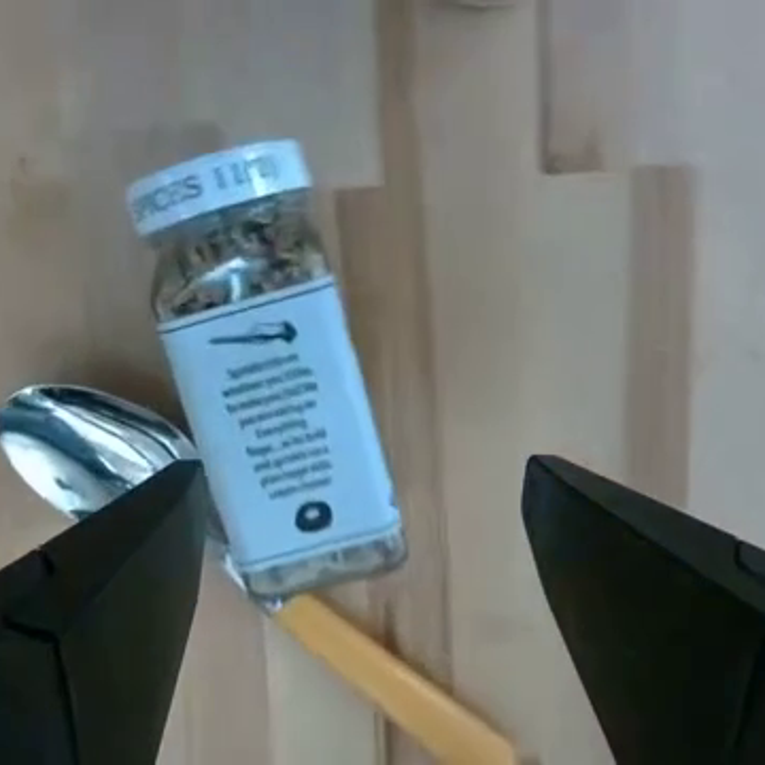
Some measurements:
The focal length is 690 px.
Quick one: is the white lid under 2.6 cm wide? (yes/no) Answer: yes
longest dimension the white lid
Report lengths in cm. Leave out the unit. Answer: 4.1
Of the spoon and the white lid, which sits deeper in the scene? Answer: spoon
